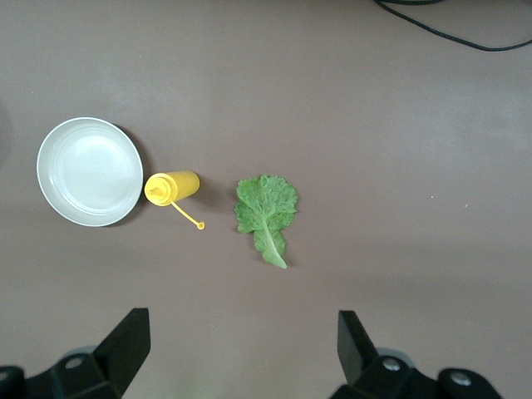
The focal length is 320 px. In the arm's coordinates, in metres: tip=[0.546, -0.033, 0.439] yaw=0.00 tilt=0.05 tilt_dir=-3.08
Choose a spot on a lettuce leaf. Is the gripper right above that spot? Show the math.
Lettuce leaf: at (264, 209)
Going straight down, the gripper lands at: (271, 205)
Gap right in the picture: about -0.012 m
Gap up in the picture: about -0.007 m
Picture right, in the arm's axes = (cos(yaw), sin(yaw)) = (cos(0.00), sin(0.00)) = (1.000, 0.000)
Picture up, in the arm's axes = (-sin(yaw), cos(yaw)) = (0.000, 1.000)
Move = gap right * picture right + gap up * picture up = -0.012 * (1.000, 0.000) + (-0.007) * (0.000, 1.000) = (-0.012, -0.007) m
Goal = tip + move = (0.546, -0.033) + (-0.012, -0.007) = (0.534, -0.040) m
Distance to move = sqrt((-0.012)^2 + (-0.007)^2) = 0.014 m
Lined up (within 0.02 m)? 0.014 < 0.02, so yes
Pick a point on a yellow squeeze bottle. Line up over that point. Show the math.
Yellow squeeze bottle: at (165, 189)
Going straight down, the gripper lands at: (271, 205)
Gap right in the picture: about -0.149 m
Gap up in the picture: about 0.043 m
Picture right, in the arm's axes = (cos(yaw), sin(yaw)) = (cos(0.00), sin(0.00)) = (1.000, 0.000)
Picture up, in the arm's axes = (-sin(yaw), cos(yaw)) = (0.000, 1.000)
Move = gap right * picture right + gap up * picture up = -0.149 * (1.000, 0.000) + 0.043 * (0.000, 1.000) = (-0.149, 0.043) m
Goal = tip + move = (0.546, -0.033) + (-0.149, 0.043) = (0.397, 0.010) m
Distance to move = sqrt((-0.149)^2 + 0.043^2) = 0.155 m
Lined up already (within 0.02 m)? 0.155 >= 0.02, so no
